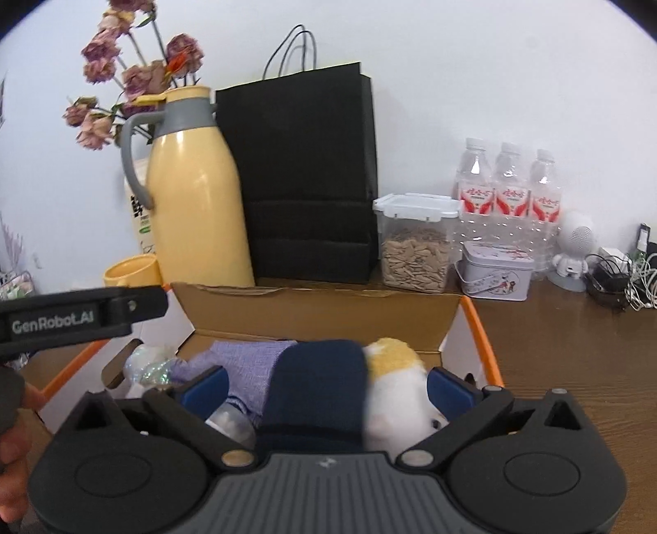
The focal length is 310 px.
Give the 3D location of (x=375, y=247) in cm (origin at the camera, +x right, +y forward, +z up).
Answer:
(7.2, 46.2, 7.5)

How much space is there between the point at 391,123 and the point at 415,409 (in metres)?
0.45

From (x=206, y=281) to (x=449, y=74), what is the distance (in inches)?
19.61

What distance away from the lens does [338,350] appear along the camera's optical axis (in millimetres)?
196

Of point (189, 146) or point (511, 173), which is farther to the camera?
point (511, 173)

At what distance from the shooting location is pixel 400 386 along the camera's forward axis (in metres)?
0.18

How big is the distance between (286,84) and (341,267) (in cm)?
29.6

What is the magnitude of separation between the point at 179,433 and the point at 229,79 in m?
0.63

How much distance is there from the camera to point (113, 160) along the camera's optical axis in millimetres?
619

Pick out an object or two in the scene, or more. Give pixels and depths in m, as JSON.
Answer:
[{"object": "white-and-yellow plush toy", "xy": [394, 382], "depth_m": 0.186}, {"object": "dark blue folded cloth", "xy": [320, 386], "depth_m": 0.178}]

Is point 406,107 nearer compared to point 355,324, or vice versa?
point 355,324

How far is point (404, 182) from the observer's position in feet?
1.60

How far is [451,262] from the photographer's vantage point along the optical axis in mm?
442

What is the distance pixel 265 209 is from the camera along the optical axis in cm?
46.4

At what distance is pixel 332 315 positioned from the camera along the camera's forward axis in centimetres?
30.3

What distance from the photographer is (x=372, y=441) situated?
154 mm

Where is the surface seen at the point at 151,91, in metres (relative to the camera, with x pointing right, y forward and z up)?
(-0.267, 0.324, 0.309)

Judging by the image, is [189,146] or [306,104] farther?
[306,104]
